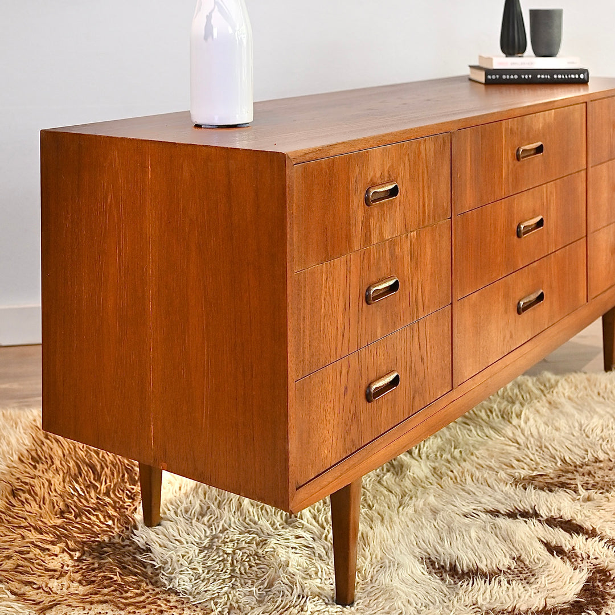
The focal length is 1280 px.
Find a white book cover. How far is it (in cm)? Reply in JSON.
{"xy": [528, 61], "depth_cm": 260.7}
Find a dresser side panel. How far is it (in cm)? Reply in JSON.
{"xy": [221, 317], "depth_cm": 181.2}
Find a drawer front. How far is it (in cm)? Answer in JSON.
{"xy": [347, 393], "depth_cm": 188.5}
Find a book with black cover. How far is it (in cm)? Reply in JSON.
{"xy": [528, 76], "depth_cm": 259.8}
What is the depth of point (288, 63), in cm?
308.9
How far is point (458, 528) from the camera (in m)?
2.132
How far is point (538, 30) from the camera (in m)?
2.715
